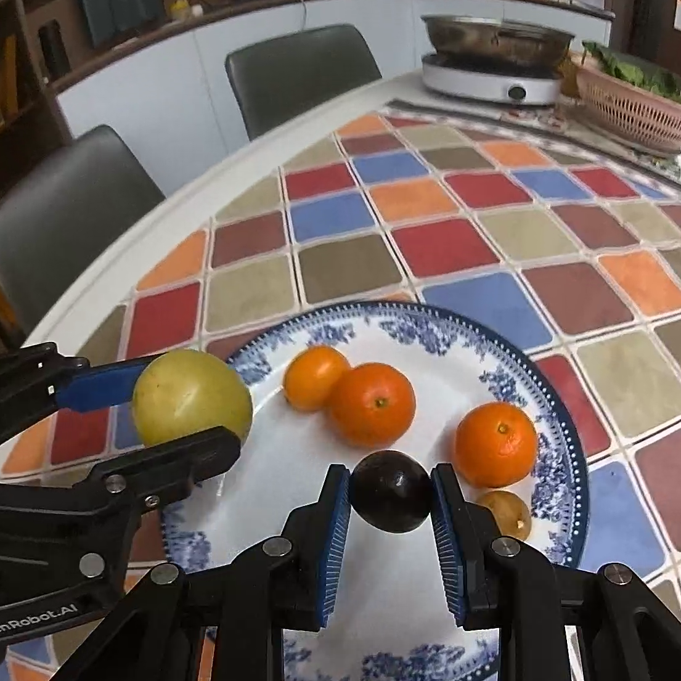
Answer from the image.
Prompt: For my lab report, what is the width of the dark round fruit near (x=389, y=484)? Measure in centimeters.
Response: approximately 2.7 cm

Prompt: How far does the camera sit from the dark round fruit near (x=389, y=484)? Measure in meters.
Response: approximately 0.109 m

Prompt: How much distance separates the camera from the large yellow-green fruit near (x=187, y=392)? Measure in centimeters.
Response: approximately 11.9 cm

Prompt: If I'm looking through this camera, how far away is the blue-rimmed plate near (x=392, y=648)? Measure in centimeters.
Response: approximately 13.3 cm

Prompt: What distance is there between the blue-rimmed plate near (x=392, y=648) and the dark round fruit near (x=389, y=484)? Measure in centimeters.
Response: approximately 8.9 cm

